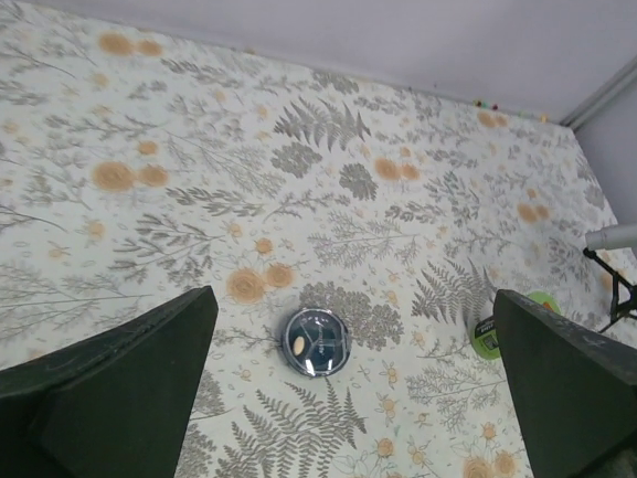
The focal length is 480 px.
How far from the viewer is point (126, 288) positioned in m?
0.468

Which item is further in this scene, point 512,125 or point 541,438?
point 512,125

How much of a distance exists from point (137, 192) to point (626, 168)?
880 mm

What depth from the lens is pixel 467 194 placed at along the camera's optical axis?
2.382 ft

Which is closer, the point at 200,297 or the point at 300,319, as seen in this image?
the point at 200,297

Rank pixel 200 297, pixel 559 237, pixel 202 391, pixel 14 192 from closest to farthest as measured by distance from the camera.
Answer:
pixel 200 297
pixel 202 391
pixel 14 192
pixel 559 237

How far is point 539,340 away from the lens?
10.7cm

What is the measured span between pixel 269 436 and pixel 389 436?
12.7 cm

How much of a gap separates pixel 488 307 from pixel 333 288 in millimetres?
228

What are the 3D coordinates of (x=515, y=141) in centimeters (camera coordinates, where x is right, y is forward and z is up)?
(36.5, 85.1, 18.1)

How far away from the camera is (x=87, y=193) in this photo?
1.648 feet

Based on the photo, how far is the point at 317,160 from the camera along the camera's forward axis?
2.106ft

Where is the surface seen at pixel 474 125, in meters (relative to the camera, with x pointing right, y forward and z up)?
(0.279, 0.828, 0.204)

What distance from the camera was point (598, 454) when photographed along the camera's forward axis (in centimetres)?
8.0

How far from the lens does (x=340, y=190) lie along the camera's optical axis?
0.631 m

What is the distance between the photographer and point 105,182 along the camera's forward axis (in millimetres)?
515

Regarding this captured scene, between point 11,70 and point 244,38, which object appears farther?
point 244,38

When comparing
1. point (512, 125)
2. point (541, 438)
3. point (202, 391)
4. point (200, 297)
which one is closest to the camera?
point (541, 438)

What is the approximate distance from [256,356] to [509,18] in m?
0.639

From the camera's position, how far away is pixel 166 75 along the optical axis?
0.619 meters

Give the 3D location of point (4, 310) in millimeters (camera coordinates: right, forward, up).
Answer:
(-264, 423, -61)

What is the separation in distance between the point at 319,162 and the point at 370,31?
234mm

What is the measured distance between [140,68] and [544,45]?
647 millimetres
